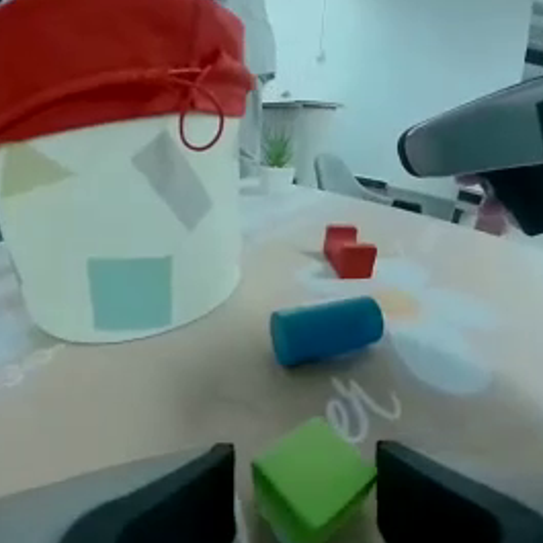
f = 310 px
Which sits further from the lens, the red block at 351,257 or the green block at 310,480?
the red block

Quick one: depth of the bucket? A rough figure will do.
approximately 11 centimetres

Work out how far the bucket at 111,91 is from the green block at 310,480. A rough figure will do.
approximately 17 centimetres

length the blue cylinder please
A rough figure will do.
approximately 6 centimetres

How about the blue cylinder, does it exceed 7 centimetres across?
no

